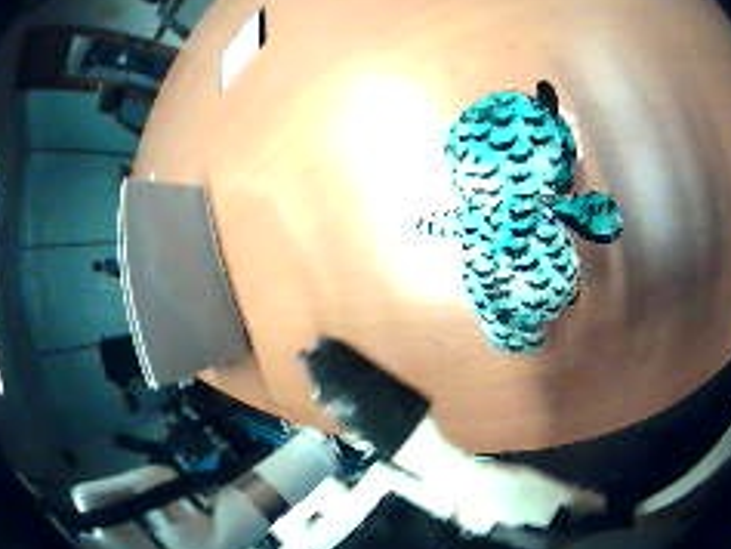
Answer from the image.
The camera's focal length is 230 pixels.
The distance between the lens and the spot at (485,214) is 10.9 cm.
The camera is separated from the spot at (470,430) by 19.4 cm.
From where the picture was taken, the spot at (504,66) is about 12.2 cm away.
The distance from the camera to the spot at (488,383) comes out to 17.9 cm.
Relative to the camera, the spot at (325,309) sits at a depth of 26.0 cm.
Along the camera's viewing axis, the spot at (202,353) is 29.5 cm out.
